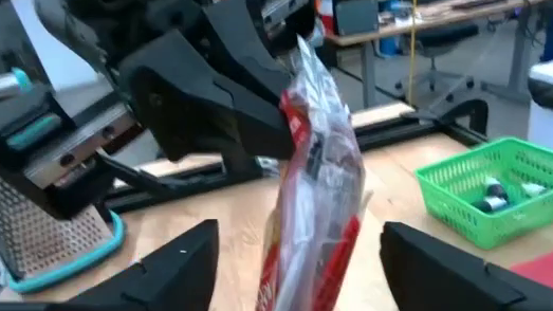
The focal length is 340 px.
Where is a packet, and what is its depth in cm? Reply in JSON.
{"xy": [311, 220], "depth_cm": 8.7}
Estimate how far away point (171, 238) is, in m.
0.494
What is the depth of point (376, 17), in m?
1.974
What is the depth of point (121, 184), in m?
0.637
